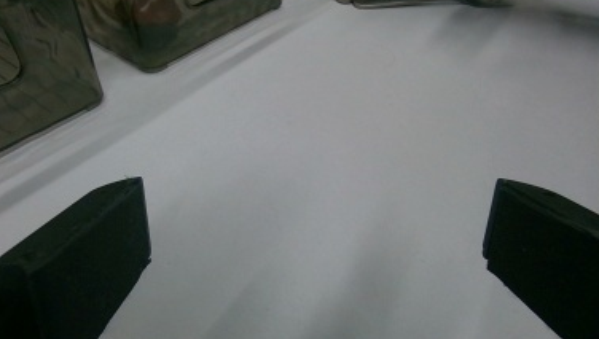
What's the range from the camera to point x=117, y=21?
7.8 in
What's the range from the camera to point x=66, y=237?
2.3 in
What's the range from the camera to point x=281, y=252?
5.9 in
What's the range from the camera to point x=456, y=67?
10.9 in
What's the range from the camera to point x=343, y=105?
8.8 in
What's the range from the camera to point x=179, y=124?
7.6 in
